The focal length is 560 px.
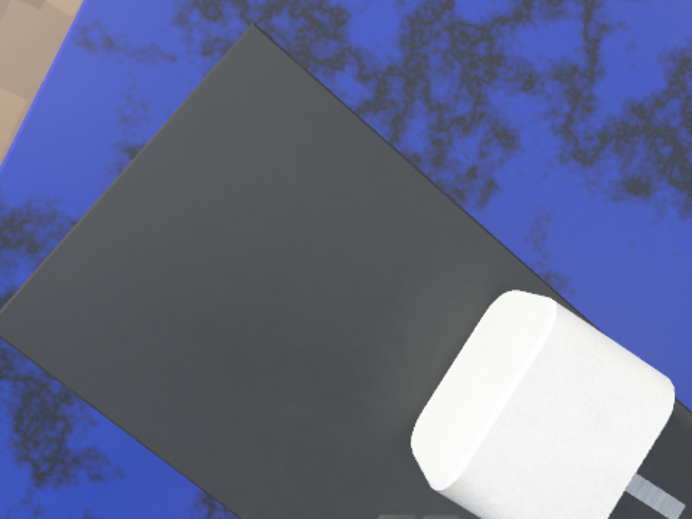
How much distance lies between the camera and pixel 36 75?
0.843m

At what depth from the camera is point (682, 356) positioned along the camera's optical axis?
19.7cm

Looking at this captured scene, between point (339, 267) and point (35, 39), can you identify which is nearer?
point (339, 267)

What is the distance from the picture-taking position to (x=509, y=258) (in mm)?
134

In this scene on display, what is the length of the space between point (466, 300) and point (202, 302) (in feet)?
0.201

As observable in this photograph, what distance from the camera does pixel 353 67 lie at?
0.602 ft

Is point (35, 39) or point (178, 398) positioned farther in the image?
point (35, 39)

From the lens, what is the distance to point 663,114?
193mm

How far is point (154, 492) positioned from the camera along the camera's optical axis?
7.20 inches

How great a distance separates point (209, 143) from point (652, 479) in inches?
5.33

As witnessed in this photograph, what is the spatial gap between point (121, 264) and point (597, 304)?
0.154 m

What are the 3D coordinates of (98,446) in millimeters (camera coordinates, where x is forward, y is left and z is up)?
(181, 78, -59)

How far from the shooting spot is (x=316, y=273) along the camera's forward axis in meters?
0.130

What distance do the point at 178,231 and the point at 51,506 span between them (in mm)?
114

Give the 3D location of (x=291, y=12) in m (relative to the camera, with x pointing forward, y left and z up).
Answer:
(0.181, 0.017, 0.079)

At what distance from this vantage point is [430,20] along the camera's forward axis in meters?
0.185

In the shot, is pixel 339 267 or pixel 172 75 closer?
pixel 339 267
